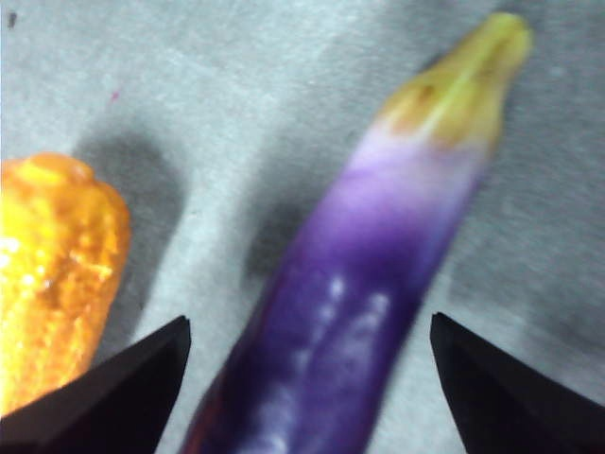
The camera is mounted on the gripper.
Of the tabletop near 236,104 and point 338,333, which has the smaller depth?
Point 338,333.

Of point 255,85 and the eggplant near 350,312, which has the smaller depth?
The eggplant near 350,312.

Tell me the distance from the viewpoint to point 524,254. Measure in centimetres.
13.0 centimetres.

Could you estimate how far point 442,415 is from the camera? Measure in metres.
0.140 metres.

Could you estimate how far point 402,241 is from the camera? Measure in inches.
4.1 inches.

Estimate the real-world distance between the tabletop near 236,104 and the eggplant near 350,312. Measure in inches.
3.0 inches.

